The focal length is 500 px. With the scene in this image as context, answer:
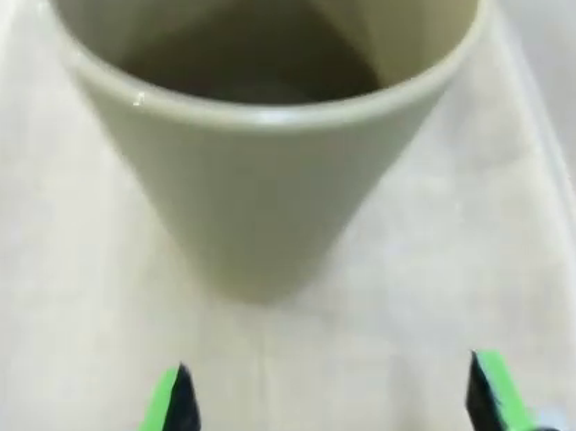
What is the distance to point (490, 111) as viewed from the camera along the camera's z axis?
10.77 inches

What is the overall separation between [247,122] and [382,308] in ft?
0.548

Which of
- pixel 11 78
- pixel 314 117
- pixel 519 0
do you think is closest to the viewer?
pixel 314 117

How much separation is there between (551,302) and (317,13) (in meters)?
0.191

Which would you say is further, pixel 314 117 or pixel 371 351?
pixel 371 351

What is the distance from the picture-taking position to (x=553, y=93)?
29.4 centimetres

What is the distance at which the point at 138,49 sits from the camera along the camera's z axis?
131mm

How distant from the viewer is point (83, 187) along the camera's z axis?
238mm

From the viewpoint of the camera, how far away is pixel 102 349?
20.7 centimetres

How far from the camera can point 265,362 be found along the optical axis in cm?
21.1

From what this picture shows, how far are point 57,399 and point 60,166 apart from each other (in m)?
0.116

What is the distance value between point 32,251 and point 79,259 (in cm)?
2.6

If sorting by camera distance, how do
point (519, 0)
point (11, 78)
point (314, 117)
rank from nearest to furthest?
point (314, 117), point (11, 78), point (519, 0)

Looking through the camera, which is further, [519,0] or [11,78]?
[519,0]

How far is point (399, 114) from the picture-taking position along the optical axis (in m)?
0.084

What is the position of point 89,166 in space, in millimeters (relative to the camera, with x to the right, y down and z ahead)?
(-101, -24, 243)

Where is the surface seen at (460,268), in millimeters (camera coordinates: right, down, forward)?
(83, 26, 235)

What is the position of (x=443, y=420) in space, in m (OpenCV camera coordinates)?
(0.069, 0.093, 0.207)

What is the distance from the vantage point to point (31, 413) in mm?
192

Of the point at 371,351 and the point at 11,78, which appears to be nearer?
the point at 371,351

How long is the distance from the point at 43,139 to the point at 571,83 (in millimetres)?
332

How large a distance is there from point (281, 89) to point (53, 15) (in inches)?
3.82

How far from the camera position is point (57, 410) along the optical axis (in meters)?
0.194
